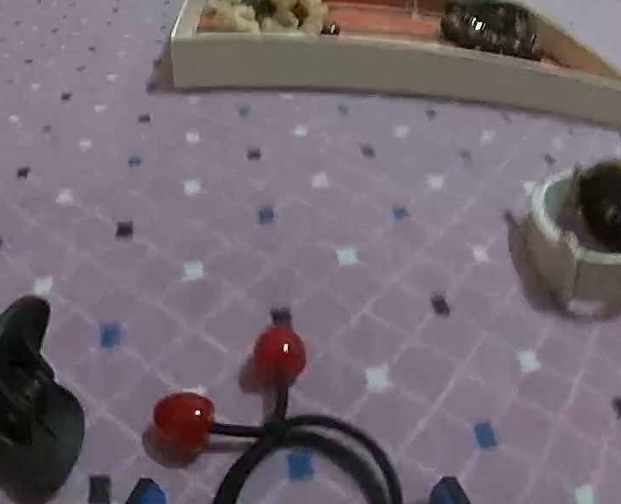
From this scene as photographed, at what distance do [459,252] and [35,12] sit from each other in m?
0.539

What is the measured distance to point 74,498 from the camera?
11.1cm

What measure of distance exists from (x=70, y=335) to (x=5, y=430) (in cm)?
5.0

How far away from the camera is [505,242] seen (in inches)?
8.09

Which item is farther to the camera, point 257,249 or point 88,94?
point 88,94

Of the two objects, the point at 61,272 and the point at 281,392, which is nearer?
the point at 281,392

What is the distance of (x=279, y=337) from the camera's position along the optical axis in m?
0.143

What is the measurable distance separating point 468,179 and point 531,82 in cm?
12.7

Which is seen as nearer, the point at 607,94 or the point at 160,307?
the point at 160,307

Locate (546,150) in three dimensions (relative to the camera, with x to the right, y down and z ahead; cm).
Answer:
(13.4, -6.2, 28.0)

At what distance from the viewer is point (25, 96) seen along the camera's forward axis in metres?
0.295

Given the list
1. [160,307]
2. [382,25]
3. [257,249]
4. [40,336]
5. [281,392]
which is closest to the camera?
[40,336]

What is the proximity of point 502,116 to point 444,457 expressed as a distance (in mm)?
245

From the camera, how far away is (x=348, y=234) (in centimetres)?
19.7

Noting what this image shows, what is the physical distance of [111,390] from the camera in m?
0.138

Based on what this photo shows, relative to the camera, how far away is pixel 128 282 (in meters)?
0.170

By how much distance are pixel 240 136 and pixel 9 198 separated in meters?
0.112

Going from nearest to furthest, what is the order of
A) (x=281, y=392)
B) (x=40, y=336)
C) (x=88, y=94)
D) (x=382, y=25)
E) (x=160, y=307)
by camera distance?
(x=40, y=336) → (x=281, y=392) → (x=160, y=307) → (x=88, y=94) → (x=382, y=25)

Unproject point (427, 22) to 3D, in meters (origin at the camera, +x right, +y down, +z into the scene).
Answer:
(0.112, -0.225, 0.472)

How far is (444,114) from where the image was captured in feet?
0.978

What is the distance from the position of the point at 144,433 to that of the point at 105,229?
0.090m

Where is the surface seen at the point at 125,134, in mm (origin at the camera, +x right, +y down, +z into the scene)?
(-91, -62, 251)

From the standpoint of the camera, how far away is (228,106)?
0.281 m
